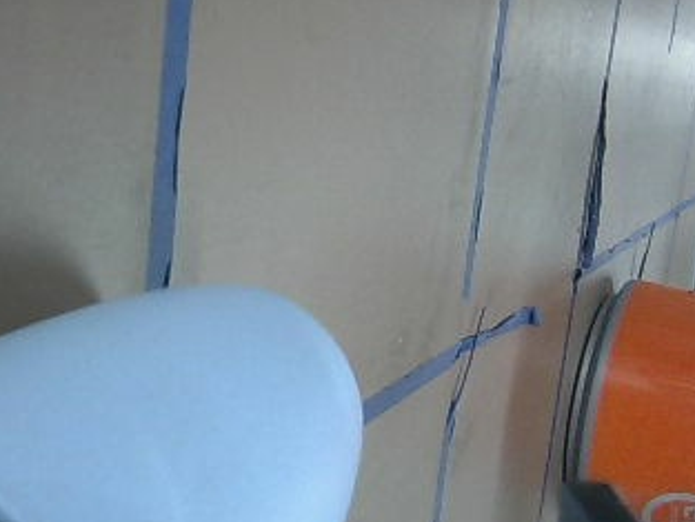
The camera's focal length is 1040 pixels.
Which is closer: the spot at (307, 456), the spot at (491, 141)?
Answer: the spot at (307, 456)
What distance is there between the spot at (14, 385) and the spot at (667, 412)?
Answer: ~631 millimetres
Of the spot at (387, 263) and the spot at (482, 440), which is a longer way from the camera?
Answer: the spot at (482, 440)
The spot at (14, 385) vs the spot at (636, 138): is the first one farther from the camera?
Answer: no
